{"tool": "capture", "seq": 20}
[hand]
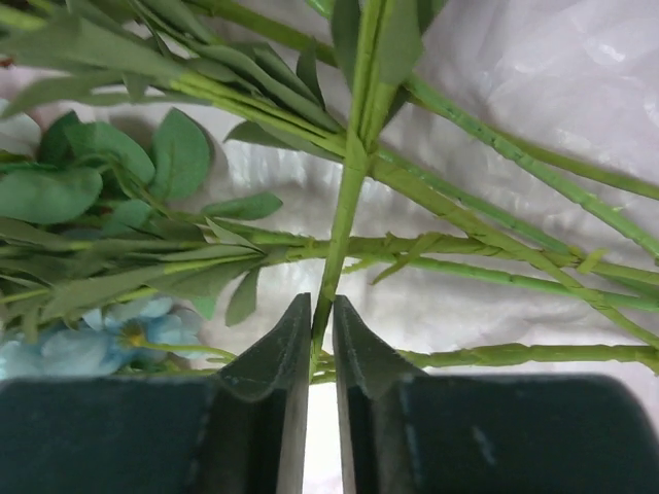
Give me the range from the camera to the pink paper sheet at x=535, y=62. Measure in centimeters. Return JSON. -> {"value_cm": 13.7}
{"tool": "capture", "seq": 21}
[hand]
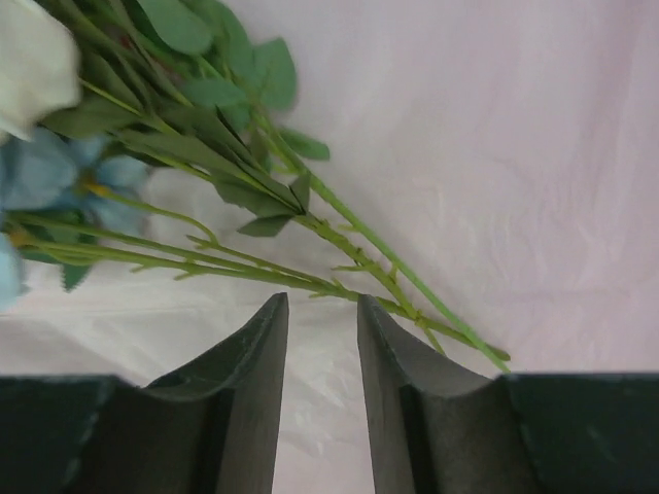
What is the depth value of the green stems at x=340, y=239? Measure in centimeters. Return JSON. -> {"value_cm": 23.2}
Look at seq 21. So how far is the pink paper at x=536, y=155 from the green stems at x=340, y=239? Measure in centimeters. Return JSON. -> {"value_cm": 16.5}
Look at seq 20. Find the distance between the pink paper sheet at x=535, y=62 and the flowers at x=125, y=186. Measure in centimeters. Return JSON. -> {"value_cm": 17.1}
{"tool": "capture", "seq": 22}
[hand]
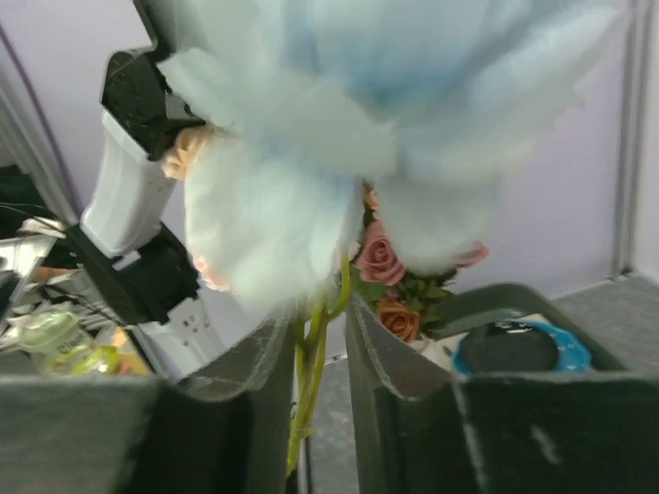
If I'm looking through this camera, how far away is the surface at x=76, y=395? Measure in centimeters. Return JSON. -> {"value_cm": 3.6}
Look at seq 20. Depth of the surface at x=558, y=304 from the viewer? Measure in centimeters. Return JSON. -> {"value_cm": 15.7}
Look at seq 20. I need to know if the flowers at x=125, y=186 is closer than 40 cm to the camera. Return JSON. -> {"value": true}
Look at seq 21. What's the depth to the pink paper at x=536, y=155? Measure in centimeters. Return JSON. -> {"value_cm": 28.7}
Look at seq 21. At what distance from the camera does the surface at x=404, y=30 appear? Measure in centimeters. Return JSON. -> {"value_cm": 24.2}
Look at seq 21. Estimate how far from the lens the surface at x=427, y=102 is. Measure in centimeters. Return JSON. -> {"value_cm": 25.5}
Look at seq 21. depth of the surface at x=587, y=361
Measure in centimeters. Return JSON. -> {"value_cm": 34.0}
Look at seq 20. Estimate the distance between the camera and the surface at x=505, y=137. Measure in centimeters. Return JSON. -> {"value_cm": 14.5}
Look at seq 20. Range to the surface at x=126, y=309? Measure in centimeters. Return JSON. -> {"value_cm": 18.4}
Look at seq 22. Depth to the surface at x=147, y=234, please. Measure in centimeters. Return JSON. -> {"value_cm": 42.1}
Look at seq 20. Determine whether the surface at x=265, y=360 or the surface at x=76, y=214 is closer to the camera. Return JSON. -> {"value": "surface at x=265, y=360"}
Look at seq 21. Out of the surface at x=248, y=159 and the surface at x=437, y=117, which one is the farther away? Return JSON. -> {"value": "surface at x=437, y=117"}
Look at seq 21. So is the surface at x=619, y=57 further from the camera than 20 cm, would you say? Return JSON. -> {"value": true}
